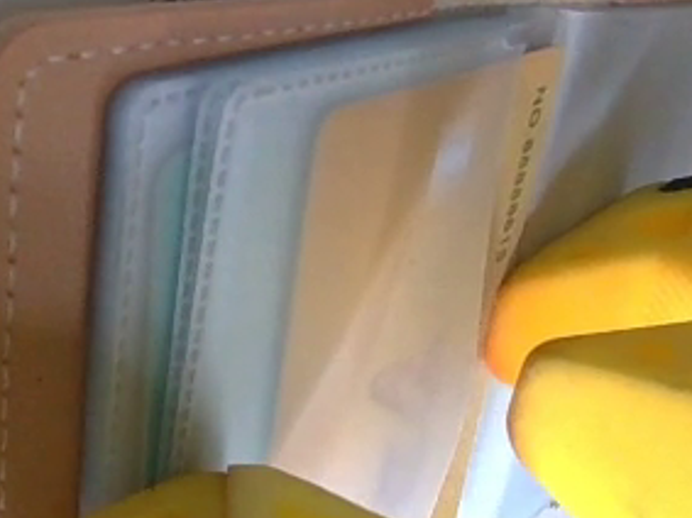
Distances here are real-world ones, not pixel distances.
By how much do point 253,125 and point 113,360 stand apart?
24 mm

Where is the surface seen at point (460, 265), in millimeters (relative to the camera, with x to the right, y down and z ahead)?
(15, 1, 130)

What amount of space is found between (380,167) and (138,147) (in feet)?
0.119

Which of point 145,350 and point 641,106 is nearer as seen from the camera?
point 145,350

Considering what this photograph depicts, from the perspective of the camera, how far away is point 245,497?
3.35 inches

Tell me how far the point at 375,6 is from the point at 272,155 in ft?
0.071

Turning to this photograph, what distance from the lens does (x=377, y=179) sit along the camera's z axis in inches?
4.17

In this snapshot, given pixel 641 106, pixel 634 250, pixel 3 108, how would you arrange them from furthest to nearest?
pixel 641 106 > pixel 634 250 > pixel 3 108

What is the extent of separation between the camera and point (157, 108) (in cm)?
7.5

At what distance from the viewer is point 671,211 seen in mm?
149

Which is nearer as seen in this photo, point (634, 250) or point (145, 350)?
point (145, 350)

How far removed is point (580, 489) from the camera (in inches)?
4.63

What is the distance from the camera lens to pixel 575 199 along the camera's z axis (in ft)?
0.512

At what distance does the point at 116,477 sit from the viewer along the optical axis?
8.8 centimetres

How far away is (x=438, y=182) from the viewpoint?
117 mm

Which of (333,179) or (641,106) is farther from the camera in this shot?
(641,106)

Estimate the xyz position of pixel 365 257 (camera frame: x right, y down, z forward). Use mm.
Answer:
(2, 0, 109)

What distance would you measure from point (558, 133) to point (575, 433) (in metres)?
0.046

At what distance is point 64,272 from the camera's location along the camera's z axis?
77 mm

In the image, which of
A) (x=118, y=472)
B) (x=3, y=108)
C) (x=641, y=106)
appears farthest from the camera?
(x=641, y=106)

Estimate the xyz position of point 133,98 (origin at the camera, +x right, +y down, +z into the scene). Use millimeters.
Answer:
(-17, -13, 73)

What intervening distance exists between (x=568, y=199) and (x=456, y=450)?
43mm

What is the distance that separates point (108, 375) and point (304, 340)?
2.7cm
